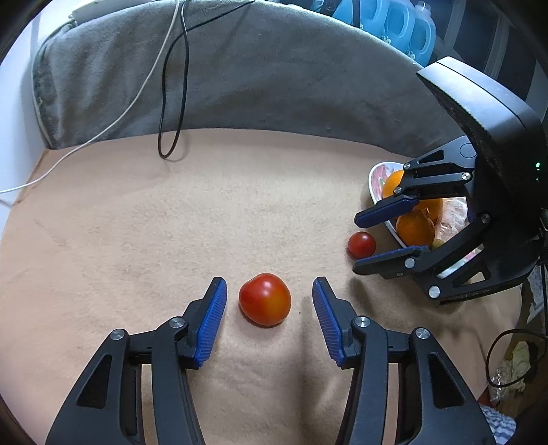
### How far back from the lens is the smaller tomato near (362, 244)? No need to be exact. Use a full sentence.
The z-distance from the camera to the smaller tomato near (362, 244) is 6 inches.

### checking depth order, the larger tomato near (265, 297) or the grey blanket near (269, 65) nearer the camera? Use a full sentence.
Of the larger tomato near (265, 297) and the grey blanket, the one in front from the camera's view is the larger tomato.

